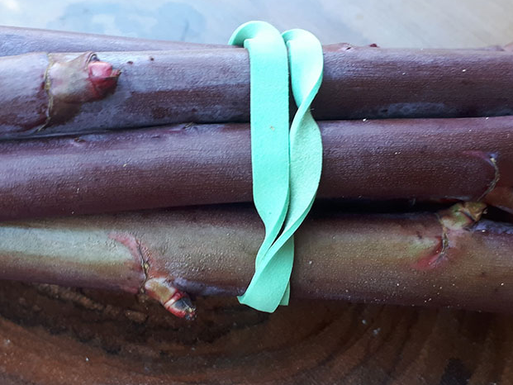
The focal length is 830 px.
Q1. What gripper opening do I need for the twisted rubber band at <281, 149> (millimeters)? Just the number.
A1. 13

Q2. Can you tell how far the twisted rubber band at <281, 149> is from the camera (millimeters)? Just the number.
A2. 154

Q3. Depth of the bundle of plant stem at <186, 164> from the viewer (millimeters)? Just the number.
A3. 155

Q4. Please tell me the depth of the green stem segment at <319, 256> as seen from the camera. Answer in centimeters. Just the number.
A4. 16.1

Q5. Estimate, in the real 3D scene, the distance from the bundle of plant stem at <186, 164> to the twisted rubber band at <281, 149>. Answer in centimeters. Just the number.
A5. 1.8

